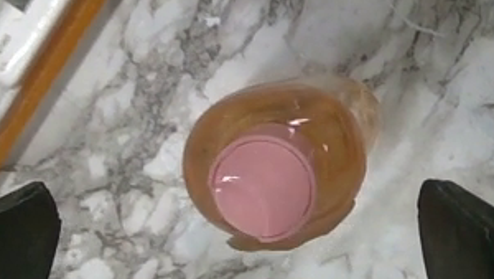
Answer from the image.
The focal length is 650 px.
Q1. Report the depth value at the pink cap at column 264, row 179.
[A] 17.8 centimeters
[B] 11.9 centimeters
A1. A

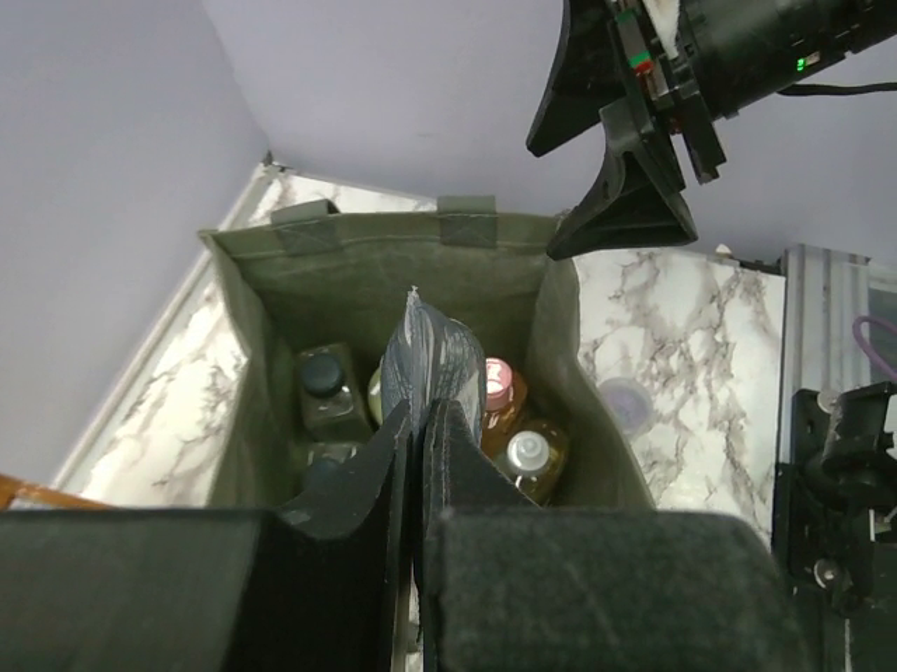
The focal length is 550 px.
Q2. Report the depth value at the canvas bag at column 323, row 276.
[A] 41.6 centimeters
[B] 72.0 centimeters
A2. A

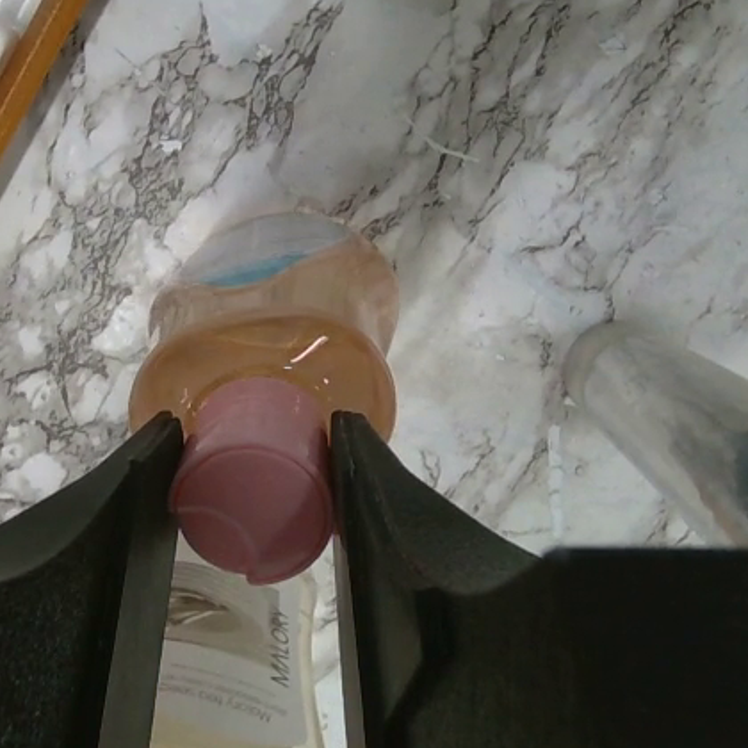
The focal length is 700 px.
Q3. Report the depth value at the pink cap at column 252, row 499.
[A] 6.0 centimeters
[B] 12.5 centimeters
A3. B

